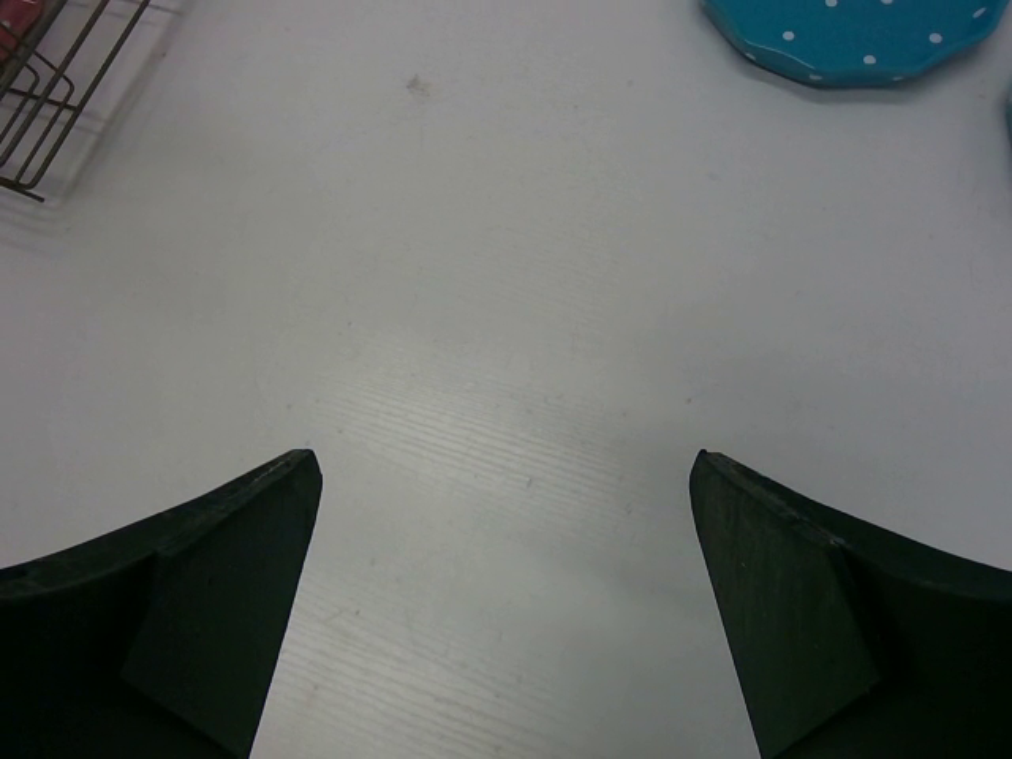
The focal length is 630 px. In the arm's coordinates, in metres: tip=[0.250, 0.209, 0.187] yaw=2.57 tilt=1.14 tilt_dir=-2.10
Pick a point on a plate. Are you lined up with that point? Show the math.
Plate: pixel (819, 43)
Going straight down, the gripper lands at: (537, 516)
Offset right in the image: about 0.179 m
Offset up in the image: about 0.282 m
Image right, in the arm's axes = (cos(yaw), sin(yaw)) = (cos(2.57), sin(2.57)) = (-0.841, 0.541)
Image up, in the arm's axes = (-sin(yaw), cos(yaw)) = (-0.541, -0.841)
Move = offset right * image right + offset up * image up = 0.179 * (-0.841, 0.541) + 0.282 * (-0.541, -0.841) = (-0.303, -0.140) m
Target = tip + move = (0.250, 0.209) + (-0.303, -0.140) = (-0.053, 0.069) m
Length of the move = sqrt((-0.303)^2 + (-0.140)^2) = 0.334 m
Lined up (within 0.02 m)? 0.334 >= 0.02, so no
